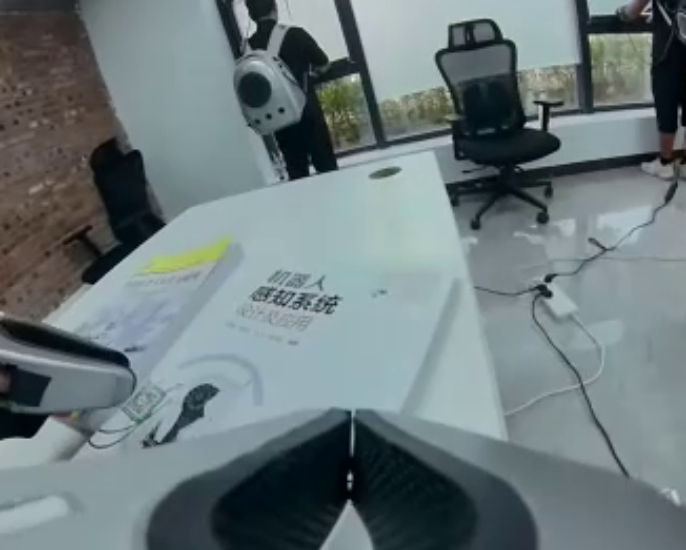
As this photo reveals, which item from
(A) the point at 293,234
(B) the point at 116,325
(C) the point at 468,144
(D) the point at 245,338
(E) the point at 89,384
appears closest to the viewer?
(E) the point at 89,384

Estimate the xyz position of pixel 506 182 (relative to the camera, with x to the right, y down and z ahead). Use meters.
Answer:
(1.000, -0.561, 1.754)

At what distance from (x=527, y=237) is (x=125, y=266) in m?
1.640

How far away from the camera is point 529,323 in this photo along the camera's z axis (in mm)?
1031

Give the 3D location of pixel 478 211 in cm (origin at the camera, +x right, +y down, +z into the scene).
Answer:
(76.9, -35.3, 168.2)

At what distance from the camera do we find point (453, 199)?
1.995 meters

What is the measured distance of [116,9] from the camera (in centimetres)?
168.3

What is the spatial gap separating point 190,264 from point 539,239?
1580 mm

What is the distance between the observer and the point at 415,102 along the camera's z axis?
2.102 meters

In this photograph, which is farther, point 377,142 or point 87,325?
point 377,142

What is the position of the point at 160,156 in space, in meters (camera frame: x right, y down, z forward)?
(-1.544, -0.973, 2.370)

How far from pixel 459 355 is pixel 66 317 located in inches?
21.09

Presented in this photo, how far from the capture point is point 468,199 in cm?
199.0

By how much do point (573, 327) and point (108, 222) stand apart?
2876mm

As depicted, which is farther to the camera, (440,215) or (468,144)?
(468,144)

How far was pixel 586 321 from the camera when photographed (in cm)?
94.4

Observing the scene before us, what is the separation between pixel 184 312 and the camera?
287mm

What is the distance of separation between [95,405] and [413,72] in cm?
246.6

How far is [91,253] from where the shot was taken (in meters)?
1.927

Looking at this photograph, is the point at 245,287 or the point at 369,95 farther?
the point at 369,95

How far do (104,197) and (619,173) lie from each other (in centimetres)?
360.0

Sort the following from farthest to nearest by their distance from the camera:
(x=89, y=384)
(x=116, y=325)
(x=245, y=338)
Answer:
1. (x=116, y=325)
2. (x=245, y=338)
3. (x=89, y=384)

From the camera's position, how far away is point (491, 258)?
4.633 ft
